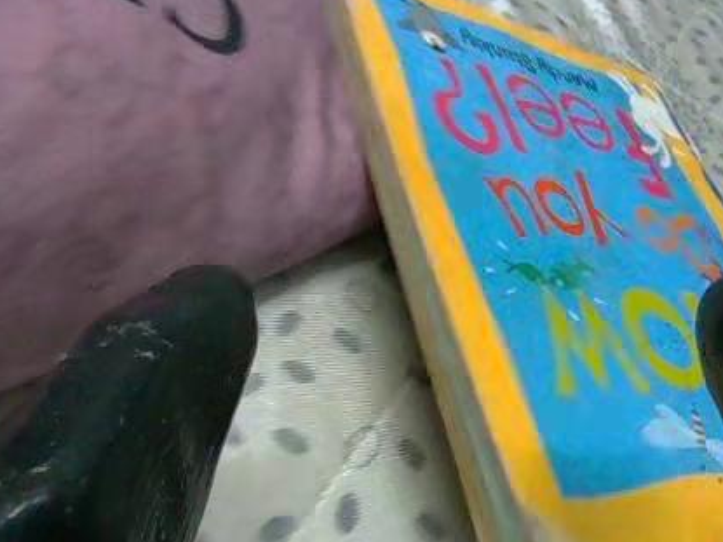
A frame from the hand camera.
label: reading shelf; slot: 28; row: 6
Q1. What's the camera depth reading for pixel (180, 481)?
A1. 79 millimetres

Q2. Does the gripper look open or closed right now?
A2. It looks open, with its dark fingers apart at opposite sides of the view.

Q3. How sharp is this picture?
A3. It is rather soft and blurry, with smeared fine detail.

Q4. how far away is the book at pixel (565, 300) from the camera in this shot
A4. 175 millimetres

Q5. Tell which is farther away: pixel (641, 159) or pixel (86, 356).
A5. Pixel (641, 159)

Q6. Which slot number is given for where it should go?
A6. Slot 28

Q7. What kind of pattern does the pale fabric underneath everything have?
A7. It has scattered grey oval spots on a pale background.

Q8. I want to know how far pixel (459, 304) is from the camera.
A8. 154 millimetres

